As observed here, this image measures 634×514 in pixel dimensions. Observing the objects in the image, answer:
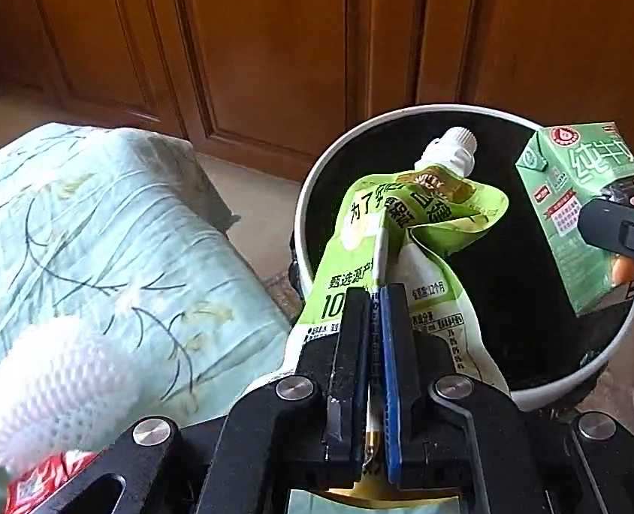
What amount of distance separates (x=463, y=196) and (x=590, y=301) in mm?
78

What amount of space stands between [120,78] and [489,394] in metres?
0.97

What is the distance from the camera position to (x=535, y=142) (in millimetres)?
192

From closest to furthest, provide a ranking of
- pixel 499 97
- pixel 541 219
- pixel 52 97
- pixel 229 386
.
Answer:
pixel 541 219 → pixel 229 386 → pixel 499 97 → pixel 52 97

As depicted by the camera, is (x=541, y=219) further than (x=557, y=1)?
No

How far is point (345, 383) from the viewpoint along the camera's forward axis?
3.36 inches

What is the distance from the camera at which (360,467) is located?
73 millimetres

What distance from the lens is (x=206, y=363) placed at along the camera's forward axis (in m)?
0.23

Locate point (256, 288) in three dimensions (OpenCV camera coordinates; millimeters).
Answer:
(-34, 18, 263)

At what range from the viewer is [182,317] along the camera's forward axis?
0.801 ft

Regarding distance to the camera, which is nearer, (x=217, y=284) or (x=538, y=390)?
(x=538, y=390)

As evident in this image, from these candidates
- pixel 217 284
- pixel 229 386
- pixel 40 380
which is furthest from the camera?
pixel 217 284

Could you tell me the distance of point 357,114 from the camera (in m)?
0.67

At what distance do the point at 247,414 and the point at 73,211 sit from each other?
272 mm

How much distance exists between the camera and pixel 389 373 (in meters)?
0.09

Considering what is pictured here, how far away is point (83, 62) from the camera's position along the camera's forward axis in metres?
0.86

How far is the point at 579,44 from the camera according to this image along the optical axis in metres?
0.44

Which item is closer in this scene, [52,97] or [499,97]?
[499,97]

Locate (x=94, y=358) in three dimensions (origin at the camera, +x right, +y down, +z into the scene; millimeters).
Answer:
(-101, 49, 190)

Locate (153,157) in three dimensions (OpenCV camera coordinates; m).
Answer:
(-0.127, -0.072, 0.337)

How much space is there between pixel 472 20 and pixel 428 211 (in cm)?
44.5

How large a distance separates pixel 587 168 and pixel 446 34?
16.32 inches

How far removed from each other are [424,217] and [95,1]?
2.771ft
